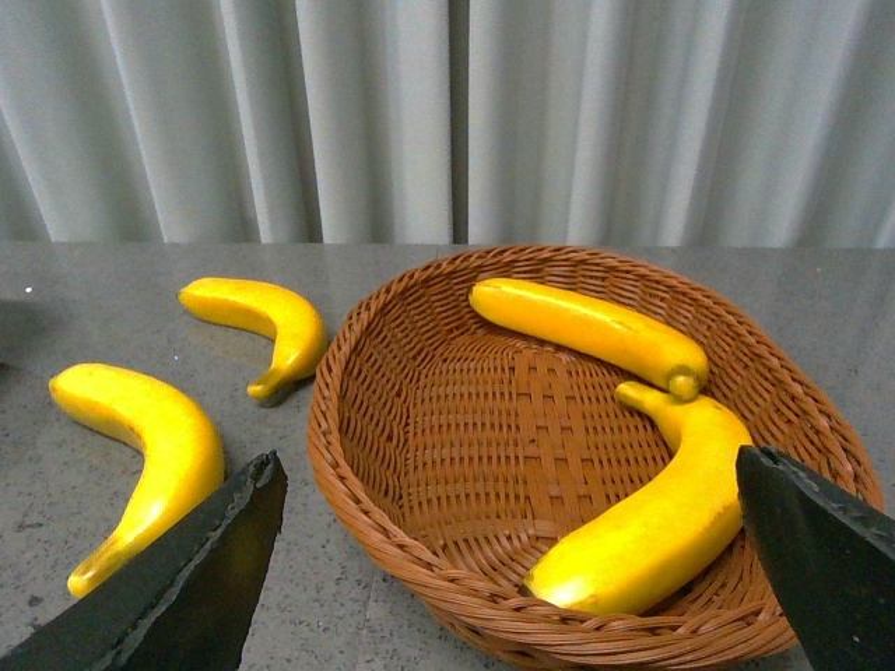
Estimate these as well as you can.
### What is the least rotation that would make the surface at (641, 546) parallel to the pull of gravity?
78°

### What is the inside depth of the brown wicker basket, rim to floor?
6 centimeters

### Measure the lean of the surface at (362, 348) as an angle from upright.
22°

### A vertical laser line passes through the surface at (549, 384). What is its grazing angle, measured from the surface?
88°

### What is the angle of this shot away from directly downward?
61°

